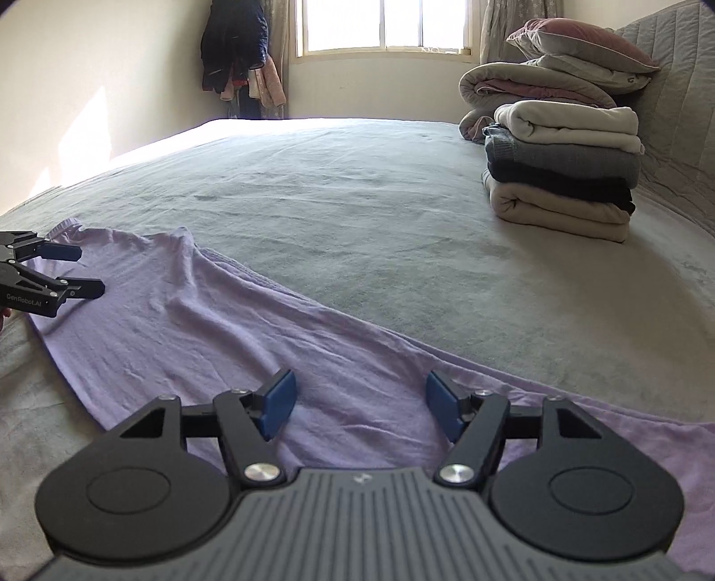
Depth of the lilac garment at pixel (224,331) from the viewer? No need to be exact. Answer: The camera is 7 inches from the lilac garment at pixel (224,331).
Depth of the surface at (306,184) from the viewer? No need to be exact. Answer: The camera is 19 inches from the surface at (306,184).
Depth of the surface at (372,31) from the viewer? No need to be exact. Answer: The camera is 80 inches from the surface at (372,31).
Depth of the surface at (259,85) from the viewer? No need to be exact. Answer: The camera is 86 inches from the surface at (259,85).
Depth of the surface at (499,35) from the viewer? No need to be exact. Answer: The camera is 62 inches from the surface at (499,35).
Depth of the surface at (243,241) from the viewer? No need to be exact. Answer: The camera is 12 inches from the surface at (243,241).
